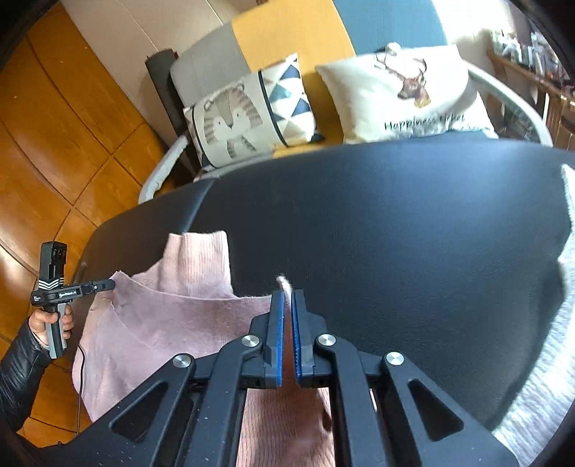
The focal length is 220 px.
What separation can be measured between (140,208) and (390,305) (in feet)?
2.146

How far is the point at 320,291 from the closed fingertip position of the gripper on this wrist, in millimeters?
79

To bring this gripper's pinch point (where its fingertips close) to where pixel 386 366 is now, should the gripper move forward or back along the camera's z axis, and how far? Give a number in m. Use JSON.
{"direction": "back", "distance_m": 0.069}

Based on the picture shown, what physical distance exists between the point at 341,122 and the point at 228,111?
391mm

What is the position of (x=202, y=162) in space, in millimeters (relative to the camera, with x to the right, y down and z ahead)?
(-332, -315, 824)

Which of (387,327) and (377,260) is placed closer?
(387,327)

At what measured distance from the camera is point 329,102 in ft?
2.016

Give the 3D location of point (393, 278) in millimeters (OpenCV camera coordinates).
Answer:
(97, 35, 175)

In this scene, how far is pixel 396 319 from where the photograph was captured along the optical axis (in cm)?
15.5

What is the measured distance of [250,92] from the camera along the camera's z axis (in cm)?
61.0

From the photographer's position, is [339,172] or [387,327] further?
[339,172]

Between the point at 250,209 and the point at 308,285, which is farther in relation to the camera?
the point at 250,209

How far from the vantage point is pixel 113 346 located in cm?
22.0

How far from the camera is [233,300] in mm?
199

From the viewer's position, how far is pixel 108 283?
289 millimetres

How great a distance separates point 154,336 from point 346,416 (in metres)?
0.261

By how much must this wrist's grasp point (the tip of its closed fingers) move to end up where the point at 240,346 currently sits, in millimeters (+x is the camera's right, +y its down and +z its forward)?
(-17, 3, -57)

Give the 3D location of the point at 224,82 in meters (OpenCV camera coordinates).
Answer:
(-0.232, -0.615, 0.679)

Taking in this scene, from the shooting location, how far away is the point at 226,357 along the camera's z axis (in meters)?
0.067

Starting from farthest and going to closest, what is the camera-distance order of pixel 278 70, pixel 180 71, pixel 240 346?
pixel 180 71 > pixel 278 70 > pixel 240 346

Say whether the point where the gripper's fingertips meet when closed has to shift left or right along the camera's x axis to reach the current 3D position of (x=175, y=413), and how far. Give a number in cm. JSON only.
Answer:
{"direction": "left", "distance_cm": 3.2}

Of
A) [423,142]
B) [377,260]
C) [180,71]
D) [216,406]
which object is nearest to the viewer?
[216,406]

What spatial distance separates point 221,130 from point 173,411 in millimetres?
826

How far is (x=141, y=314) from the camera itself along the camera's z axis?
24.9 centimetres

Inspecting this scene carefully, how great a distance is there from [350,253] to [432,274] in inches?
3.27

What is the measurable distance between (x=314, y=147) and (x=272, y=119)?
0.538ft

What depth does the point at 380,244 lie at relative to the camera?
199 mm
